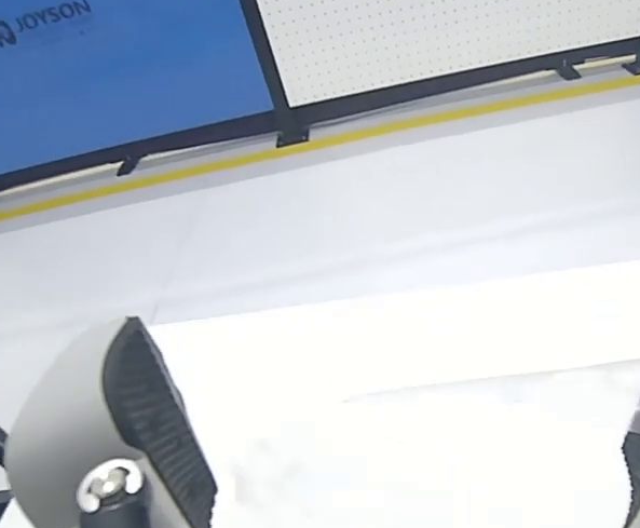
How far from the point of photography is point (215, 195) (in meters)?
1.968

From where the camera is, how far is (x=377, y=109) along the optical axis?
2242 millimetres

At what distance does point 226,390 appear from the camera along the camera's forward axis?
31.1 cm

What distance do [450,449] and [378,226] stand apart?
1352mm

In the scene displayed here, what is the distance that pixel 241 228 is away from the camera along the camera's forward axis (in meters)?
1.743

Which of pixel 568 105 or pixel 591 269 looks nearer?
pixel 591 269

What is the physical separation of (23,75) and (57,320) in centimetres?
96.7

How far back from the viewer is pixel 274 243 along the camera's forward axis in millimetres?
1624

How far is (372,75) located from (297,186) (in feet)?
1.978

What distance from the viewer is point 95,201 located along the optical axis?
2168 millimetres

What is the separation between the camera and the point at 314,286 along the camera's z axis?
1.412 meters

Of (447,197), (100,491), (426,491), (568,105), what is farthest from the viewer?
(568,105)

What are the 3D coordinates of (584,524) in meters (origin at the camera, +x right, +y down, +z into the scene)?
(0.108, 0.107, 0.188)

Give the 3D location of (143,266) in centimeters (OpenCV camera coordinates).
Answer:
(-54.3, 0.9, 168.8)

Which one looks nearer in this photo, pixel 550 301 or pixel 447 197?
pixel 550 301

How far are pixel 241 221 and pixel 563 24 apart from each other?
1457 millimetres

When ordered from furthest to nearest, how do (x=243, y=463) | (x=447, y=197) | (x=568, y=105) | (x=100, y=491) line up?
(x=568, y=105), (x=447, y=197), (x=243, y=463), (x=100, y=491)

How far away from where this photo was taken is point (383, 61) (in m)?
2.103

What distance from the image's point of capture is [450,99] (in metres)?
2.201

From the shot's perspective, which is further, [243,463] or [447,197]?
[447,197]

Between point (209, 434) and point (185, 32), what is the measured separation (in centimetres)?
195.6

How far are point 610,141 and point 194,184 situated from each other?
149.8 centimetres

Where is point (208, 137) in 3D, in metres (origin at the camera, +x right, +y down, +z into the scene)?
(-0.433, -0.495, 2.190)
